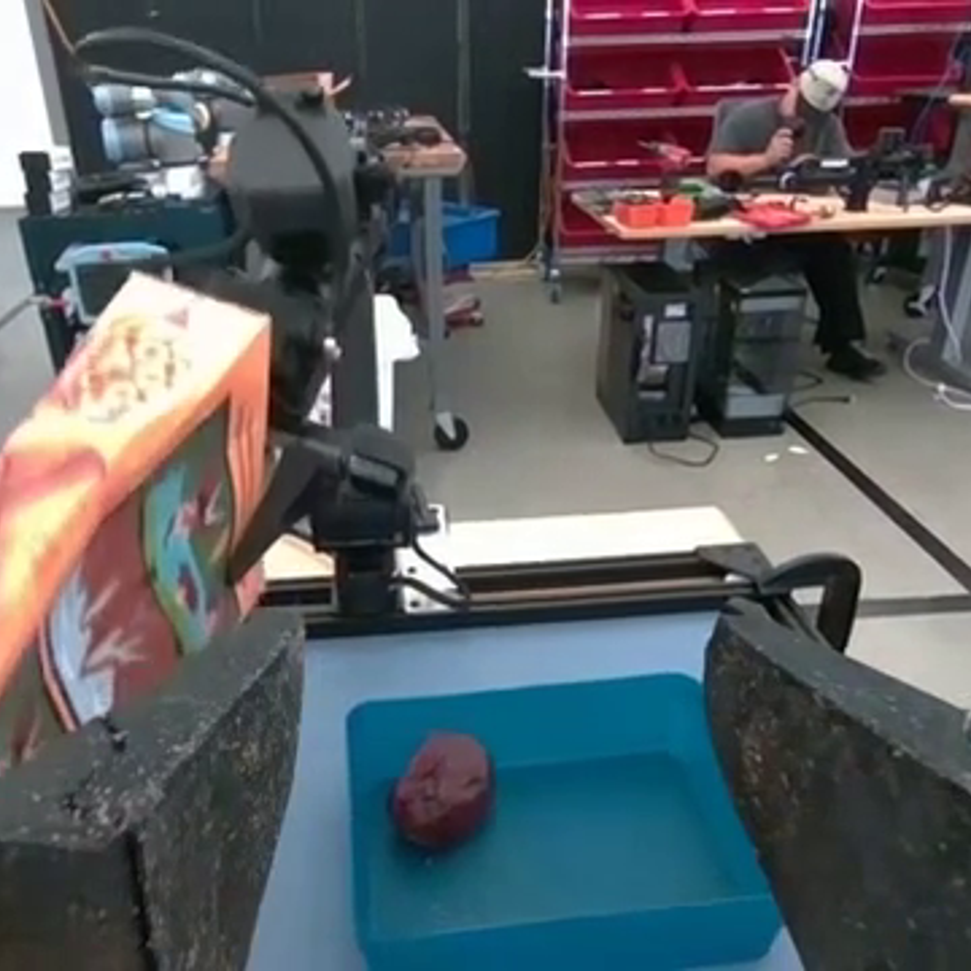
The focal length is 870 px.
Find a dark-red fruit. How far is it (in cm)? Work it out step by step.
Location: (443, 794)
Opposite edges: (442, 734), (442, 848)
Apparent span = 848 − 734 = 114 px
Real span ≈ 7.0 cm
Depth = focal length × real span ÷ apparent span = 870 × 7.0 ÷ 114 = 53.4 cm
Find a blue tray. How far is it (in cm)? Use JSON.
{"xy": [605, 877], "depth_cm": 54.7}
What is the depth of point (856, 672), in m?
0.08
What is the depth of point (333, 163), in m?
0.41
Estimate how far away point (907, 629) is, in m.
2.07
